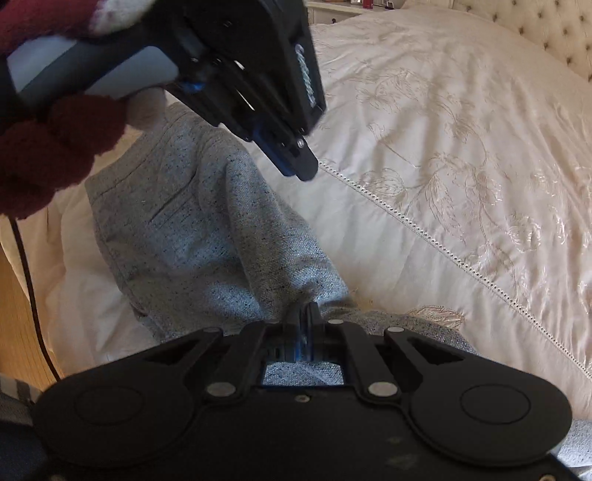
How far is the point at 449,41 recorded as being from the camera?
68.1cm

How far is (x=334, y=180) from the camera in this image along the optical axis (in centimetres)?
26.2

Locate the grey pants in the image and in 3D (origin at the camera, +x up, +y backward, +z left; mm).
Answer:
(207,236), at (3, -214, 77)

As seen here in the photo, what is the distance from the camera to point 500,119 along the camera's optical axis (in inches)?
14.44

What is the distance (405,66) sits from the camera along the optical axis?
0.46 m

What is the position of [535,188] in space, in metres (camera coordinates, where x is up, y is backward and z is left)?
(0.073, -0.273, -0.318)

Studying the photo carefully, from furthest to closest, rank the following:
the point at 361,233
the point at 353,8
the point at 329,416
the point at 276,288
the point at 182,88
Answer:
the point at 353,8
the point at 361,233
the point at 276,288
the point at 182,88
the point at 329,416

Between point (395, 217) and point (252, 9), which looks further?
point (395, 217)

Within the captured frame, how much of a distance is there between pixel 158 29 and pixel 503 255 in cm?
31.1

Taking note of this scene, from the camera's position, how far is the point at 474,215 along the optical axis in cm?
24.5

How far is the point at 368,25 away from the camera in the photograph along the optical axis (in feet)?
2.28

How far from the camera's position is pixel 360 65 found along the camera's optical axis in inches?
17.59

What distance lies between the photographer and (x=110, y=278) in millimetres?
207

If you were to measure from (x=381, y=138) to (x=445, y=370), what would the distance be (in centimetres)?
29.6

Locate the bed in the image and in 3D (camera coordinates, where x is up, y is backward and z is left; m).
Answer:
(462, 110), at (0.216, -0.366, -0.264)

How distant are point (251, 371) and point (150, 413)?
0.092 ft

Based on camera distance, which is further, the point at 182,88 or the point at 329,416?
the point at 182,88

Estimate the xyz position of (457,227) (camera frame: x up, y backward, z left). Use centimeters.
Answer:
(1.3, -23.5, -14.8)

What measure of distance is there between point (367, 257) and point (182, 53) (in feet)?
0.62
